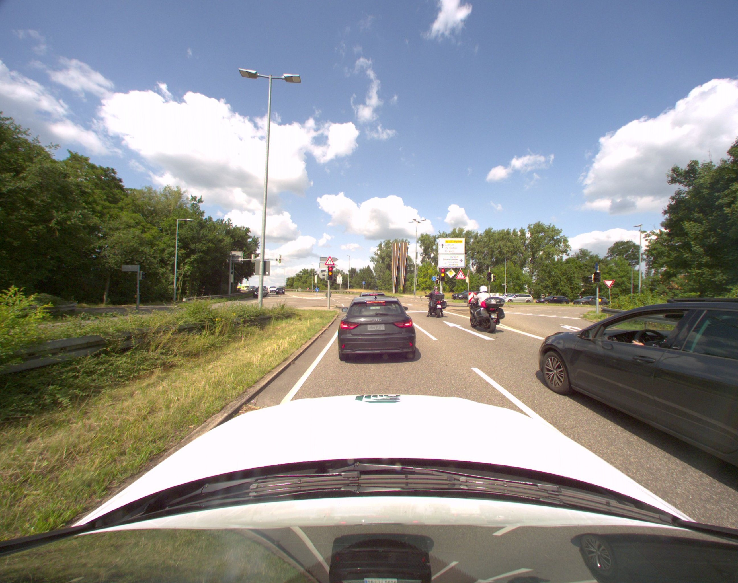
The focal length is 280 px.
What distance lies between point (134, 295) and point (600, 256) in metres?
101

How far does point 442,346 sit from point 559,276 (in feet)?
267

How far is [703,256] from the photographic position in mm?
17639

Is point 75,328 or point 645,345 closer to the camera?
point 645,345

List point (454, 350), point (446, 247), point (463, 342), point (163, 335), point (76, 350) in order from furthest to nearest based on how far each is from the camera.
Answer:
point (446, 247) > point (463, 342) > point (454, 350) > point (163, 335) > point (76, 350)

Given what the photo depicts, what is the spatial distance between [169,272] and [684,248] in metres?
47.1

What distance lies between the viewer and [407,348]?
18.9 feet

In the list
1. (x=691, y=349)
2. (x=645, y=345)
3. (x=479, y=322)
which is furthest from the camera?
(x=479, y=322)

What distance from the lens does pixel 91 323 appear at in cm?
435

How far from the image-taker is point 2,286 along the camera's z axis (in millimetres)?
13654

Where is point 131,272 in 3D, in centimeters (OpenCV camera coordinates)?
(-2114, -146, 2407)

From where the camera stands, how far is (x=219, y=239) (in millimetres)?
36963

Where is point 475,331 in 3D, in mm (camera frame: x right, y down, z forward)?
(3661, 1477, 9935)

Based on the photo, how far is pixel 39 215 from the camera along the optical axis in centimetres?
1456

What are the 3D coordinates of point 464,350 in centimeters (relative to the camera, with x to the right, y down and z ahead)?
(226, 149, 687)

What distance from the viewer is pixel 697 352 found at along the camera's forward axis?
7.71 ft

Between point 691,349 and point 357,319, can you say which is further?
point 357,319

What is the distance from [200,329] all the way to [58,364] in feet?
9.32

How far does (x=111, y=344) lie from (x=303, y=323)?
24.2 ft

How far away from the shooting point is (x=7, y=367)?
109 inches

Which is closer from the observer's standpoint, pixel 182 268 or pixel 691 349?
pixel 691 349

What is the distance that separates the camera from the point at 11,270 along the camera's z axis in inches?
542

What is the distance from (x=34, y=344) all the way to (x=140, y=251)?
86.2 ft
